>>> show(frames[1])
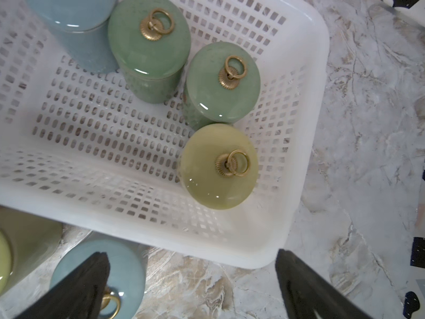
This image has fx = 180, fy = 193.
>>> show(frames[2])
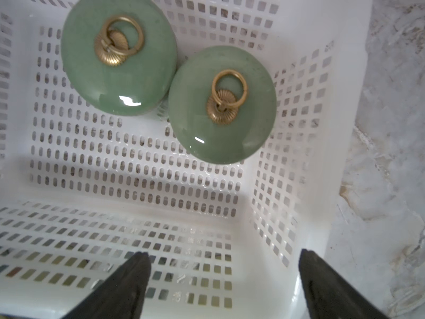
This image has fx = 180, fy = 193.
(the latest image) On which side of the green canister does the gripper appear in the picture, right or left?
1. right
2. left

1

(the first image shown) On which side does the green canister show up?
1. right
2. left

2

